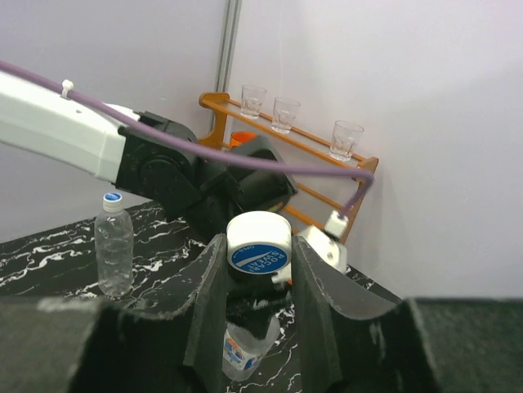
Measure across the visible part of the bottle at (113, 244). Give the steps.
Actual size ≈ 6.2 cm
Opposite edges: (95, 244), (132, 244)
Size in the image = 132 - 95 = 37 px
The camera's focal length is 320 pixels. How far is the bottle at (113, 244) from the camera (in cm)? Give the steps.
Distance from the camera = focal length * actual size / size in the image = 320 * 6.2 / 37 = 53.6 cm
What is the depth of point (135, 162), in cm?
28.1
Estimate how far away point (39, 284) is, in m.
0.603
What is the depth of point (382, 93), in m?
0.682
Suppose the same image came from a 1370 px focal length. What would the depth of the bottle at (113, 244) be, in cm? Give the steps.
Distance from the camera = focal length * actual size / size in the image = 1370 * 6.2 / 37 = 229.6 cm
